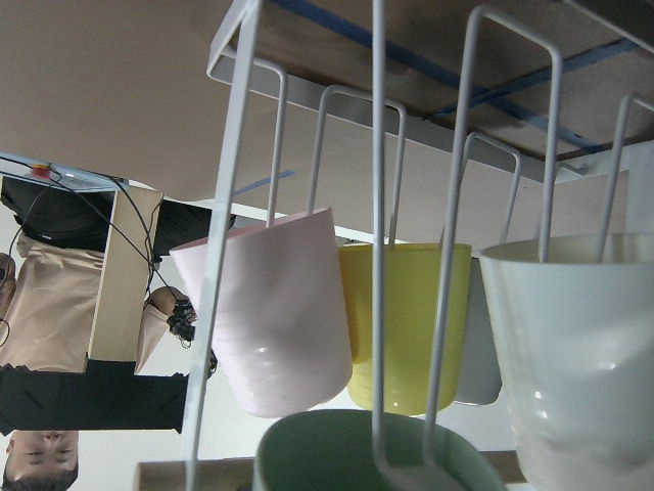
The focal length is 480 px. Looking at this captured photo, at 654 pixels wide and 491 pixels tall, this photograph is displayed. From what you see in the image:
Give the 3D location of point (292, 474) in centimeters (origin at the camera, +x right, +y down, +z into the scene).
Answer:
(-1.1, 7.3, 15.5)

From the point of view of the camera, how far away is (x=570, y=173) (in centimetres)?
28.9

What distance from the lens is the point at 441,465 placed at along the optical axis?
153mm

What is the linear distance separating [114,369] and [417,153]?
0.982 metres

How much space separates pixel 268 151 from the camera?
36.0 cm

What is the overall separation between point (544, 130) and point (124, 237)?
1027 mm

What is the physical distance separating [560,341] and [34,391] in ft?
3.705

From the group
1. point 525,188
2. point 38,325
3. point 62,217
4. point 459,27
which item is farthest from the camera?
point 38,325

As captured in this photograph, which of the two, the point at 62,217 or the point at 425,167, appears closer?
the point at 425,167

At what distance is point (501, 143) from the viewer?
26.3 centimetres

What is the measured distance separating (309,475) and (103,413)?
105.9cm

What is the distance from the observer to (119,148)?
40.4 centimetres

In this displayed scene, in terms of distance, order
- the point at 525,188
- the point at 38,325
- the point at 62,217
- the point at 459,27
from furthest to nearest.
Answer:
the point at 38,325 → the point at 62,217 → the point at 525,188 → the point at 459,27

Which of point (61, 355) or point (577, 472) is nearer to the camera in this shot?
point (577, 472)

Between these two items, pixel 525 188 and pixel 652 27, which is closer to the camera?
pixel 652 27

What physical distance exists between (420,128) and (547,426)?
0.172 m

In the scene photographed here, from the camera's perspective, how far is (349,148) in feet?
1.091

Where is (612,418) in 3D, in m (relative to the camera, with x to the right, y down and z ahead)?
(0.081, 0.049, 0.135)

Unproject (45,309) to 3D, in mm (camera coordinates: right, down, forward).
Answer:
(-844, 183, 1420)

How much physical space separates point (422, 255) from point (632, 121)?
13.1 centimetres

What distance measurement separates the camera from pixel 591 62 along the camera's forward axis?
19.1 cm

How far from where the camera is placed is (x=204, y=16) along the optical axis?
0.193 metres

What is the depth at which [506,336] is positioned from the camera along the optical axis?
0.152 meters
